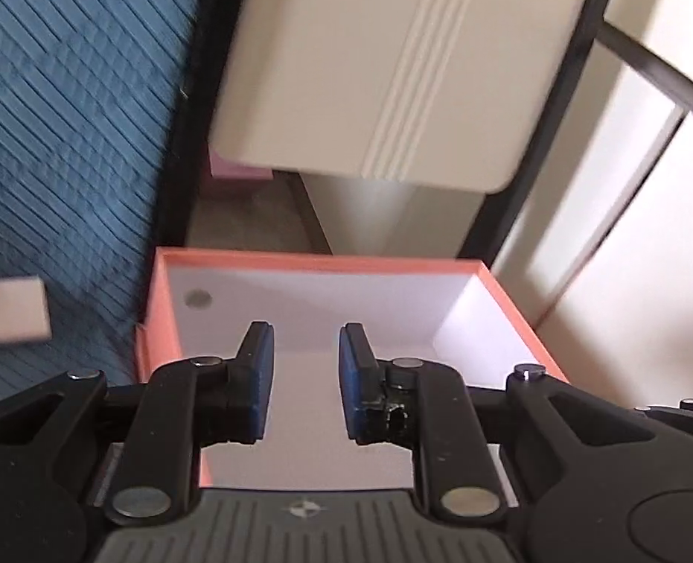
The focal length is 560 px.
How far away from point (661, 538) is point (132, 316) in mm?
469

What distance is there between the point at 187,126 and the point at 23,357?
0.788ft

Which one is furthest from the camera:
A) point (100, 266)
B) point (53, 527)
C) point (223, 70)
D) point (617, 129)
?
point (617, 129)

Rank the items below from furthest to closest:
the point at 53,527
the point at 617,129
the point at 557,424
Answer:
1. the point at 617,129
2. the point at 557,424
3. the point at 53,527

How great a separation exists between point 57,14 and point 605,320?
0.602m

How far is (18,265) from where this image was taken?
0.412 metres

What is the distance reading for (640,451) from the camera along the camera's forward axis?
7.0 cm

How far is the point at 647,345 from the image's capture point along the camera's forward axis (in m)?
0.531

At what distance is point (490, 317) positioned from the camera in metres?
0.532

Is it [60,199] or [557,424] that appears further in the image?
[60,199]

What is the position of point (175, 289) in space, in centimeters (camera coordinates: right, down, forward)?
(-13.2, 0.8, 41.9)

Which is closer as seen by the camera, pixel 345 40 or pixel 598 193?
pixel 345 40

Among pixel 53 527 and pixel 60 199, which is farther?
pixel 60 199

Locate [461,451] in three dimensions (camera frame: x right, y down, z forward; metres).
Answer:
(0.016, 0.025, 0.076)

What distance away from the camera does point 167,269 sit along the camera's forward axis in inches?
15.73

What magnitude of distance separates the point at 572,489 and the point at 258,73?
0.353 metres

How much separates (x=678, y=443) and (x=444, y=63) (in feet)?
1.312

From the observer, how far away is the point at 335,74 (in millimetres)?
387

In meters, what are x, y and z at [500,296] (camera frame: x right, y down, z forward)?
(0.147, 0.017, 0.519)

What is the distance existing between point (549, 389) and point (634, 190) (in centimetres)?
53.3

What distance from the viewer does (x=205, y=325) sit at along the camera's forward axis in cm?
45.8

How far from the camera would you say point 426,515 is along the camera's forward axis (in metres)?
0.064

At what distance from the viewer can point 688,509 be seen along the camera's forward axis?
5.7 cm
